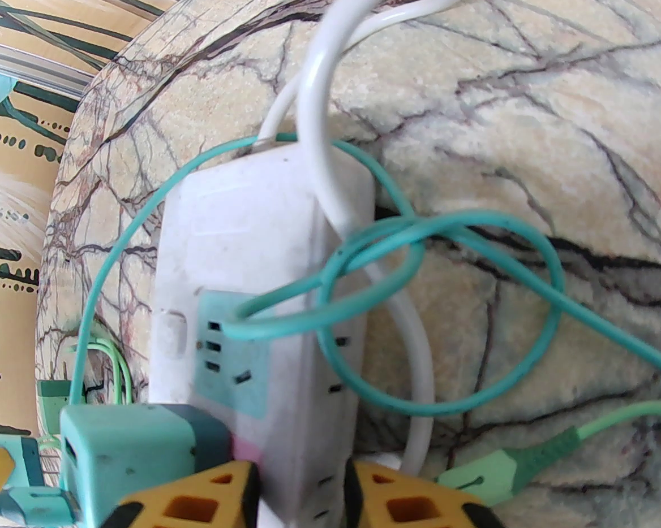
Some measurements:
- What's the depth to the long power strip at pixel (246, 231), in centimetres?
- 10.6 centimetres
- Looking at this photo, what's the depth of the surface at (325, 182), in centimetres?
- 8.3 centimetres
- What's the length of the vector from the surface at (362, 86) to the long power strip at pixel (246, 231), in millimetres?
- 70 millimetres
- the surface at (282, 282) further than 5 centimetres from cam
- yes
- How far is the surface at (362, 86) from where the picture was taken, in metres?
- 0.128 metres
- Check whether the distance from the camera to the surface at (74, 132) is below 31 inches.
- yes
